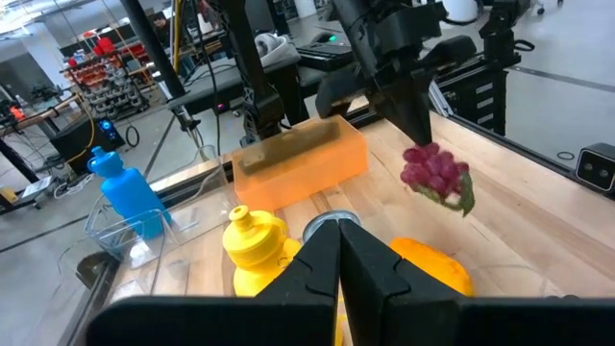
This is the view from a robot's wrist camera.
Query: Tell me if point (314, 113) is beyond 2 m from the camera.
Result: no
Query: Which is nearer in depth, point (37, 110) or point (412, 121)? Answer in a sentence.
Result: I'd say point (412, 121).
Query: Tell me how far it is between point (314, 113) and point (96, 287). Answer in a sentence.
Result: The distance is about 0.766 m.
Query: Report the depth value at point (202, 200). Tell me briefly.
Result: Roughly 0.708 m.
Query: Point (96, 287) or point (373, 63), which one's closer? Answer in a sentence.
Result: It's point (373, 63).
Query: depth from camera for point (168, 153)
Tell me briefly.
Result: Close to 3.649 m.
